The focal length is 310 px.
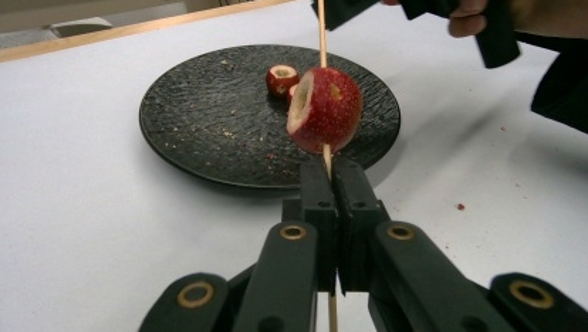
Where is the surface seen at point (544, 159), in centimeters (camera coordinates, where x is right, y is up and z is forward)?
(20.6, 0.5, 24.9)

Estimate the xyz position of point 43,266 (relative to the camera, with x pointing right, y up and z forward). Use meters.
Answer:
(-0.135, -0.054, 0.165)

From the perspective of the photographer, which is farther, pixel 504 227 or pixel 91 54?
pixel 91 54

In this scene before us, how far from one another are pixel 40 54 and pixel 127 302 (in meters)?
0.34

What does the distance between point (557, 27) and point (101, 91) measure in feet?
1.21

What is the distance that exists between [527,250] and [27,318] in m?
0.27

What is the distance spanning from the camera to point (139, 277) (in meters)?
0.16

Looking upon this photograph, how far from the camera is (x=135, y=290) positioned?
6.22 inches

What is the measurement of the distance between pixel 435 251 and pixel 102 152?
244mm

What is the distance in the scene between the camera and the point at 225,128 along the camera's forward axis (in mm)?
242

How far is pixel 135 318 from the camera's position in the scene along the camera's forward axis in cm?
14.8

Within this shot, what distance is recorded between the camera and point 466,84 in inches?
13.36

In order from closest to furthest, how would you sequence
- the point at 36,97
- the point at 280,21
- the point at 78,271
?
the point at 78,271
the point at 36,97
the point at 280,21

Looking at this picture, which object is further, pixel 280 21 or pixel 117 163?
pixel 280 21

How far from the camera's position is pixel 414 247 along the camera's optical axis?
6.4cm

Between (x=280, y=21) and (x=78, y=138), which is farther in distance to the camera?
(x=280, y=21)

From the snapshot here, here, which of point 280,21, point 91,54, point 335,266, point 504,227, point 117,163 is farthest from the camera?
point 280,21

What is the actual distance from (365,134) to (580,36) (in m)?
0.15

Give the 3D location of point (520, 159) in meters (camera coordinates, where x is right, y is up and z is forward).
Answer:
(0.185, 0.005, 0.248)

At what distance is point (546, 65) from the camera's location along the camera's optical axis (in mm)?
385

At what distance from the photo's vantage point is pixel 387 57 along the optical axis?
38.2 cm

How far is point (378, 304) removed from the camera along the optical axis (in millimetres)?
73

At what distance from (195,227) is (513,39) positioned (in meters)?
0.25
